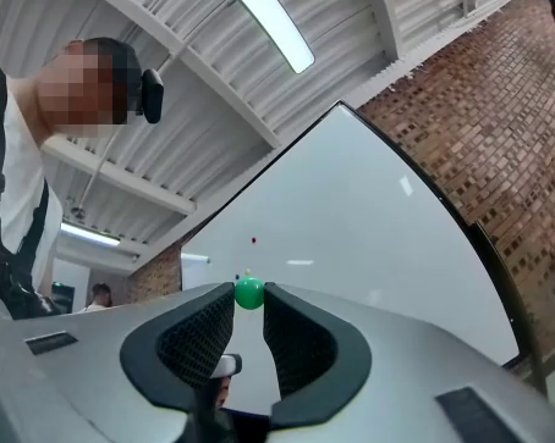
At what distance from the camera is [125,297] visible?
296.6 centimetres

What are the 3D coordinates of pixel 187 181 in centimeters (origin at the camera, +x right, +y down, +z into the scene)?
(-117.8, -51.1, 220.9)

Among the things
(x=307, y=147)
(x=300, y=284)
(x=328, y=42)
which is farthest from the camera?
(x=328, y=42)

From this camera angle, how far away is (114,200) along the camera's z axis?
1.994 metres

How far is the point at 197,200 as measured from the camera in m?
2.592

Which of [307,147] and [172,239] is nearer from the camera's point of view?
[307,147]

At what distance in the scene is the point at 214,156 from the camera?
6.679 feet

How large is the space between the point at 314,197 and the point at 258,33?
1625 millimetres

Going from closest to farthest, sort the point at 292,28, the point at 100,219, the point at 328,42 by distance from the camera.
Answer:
the point at 292,28 → the point at 328,42 → the point at 100,219

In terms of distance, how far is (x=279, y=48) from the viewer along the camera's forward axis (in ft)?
3.164

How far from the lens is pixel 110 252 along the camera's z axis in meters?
2.736

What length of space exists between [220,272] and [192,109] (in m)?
1.572

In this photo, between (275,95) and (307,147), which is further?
(275,95)

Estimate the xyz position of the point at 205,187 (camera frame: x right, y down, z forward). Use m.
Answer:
(-0.993, -0.463, 2.416)

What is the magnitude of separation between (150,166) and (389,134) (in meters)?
2.547

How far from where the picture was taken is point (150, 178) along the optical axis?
1957mm

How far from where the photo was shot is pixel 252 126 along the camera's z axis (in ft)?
5.614

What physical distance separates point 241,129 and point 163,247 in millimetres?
2204

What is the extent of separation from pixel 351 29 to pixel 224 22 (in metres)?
1.320

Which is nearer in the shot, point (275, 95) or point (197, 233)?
point (197, 233)

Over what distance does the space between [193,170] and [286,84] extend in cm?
149.4

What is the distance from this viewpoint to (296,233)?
63.2 centimetres

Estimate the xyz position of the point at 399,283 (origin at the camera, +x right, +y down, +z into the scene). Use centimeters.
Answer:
(29.6, 15.7, 41.9)
